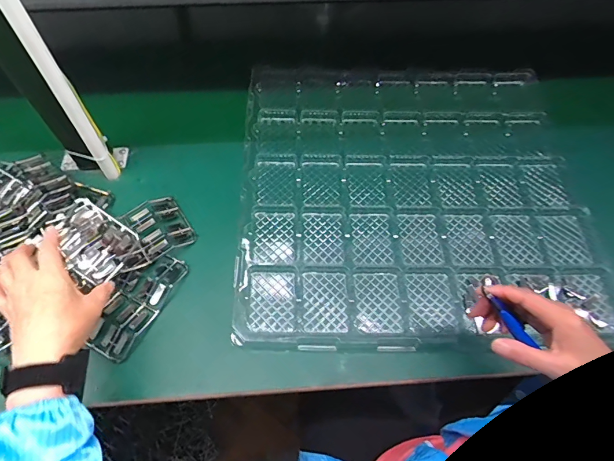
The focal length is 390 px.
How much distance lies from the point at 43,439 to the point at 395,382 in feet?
1.205

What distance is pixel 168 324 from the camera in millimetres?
496

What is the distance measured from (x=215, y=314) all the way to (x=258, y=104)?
1.206 feet

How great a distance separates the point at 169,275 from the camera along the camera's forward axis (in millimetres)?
520

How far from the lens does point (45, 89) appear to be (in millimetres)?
461

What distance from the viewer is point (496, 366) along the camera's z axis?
47.3 centimetres

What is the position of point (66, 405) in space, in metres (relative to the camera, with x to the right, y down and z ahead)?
(-0.207, 0.151, 0.327)

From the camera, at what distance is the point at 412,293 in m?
0.530

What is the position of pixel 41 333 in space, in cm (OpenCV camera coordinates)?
(-24.4, 9.5, 34.8)

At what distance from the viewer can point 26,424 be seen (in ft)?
0.997

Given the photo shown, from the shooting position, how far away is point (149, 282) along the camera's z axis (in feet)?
1.677

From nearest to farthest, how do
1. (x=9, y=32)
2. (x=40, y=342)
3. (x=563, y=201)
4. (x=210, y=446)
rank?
1. (x=40, y=342)
2. (x=9, y=32)
3. (x=563, y=201)
4. (x=210, y=446)

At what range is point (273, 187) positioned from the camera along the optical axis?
0.604 metres

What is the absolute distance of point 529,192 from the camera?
613mm

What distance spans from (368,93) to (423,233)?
29.3cm

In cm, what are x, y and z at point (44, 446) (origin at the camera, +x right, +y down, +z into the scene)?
(-20.8, 17.1, 30.1)

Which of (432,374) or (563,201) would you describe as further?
(563,201)

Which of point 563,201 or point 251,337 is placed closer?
point 251,337

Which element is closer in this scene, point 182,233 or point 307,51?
point 182,233

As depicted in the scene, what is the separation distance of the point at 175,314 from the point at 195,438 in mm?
636

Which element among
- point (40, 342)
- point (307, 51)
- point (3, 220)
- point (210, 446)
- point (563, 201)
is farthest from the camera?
point (307, 51)

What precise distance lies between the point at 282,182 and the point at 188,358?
0.948 feet

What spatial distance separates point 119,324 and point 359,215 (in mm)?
361
